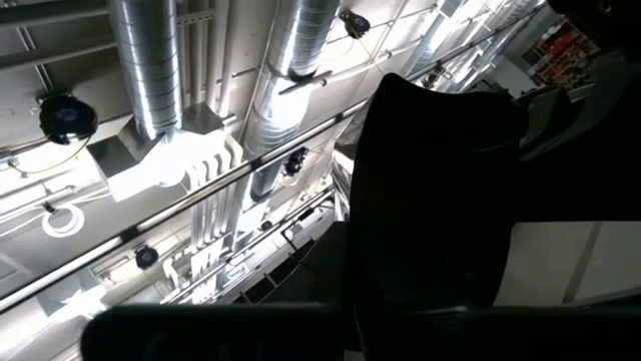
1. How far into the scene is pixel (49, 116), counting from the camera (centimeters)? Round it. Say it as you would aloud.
one hundred seventy-six centimetres
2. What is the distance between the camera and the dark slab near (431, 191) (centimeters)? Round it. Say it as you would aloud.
thirteen centimetres
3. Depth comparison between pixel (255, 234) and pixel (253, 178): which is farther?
pixel (255, 234)
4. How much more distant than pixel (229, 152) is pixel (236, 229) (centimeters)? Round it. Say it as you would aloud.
eighty-three centimetres
